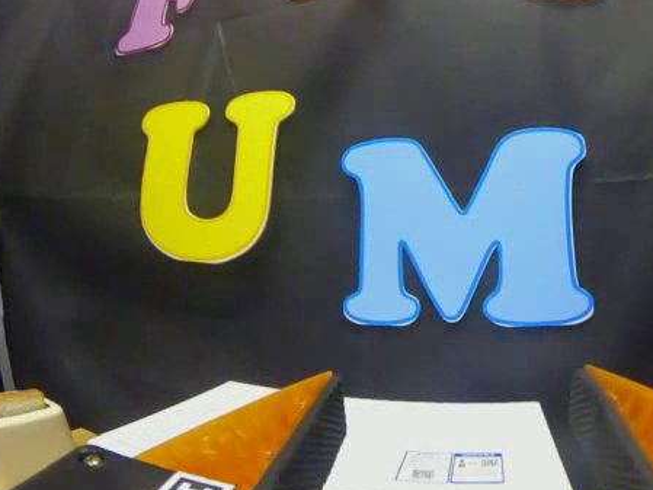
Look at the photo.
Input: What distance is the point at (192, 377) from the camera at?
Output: 29.7 inches.
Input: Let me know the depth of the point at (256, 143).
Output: 28.8 inches.
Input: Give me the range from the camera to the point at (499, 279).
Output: 22.5 inches.
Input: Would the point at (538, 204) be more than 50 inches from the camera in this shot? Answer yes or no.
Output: No.
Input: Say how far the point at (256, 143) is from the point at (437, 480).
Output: 23.3 inches.
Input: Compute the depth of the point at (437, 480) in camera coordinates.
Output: 13.1 inches.
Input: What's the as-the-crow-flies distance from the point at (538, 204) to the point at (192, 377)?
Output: 24.4 inches.
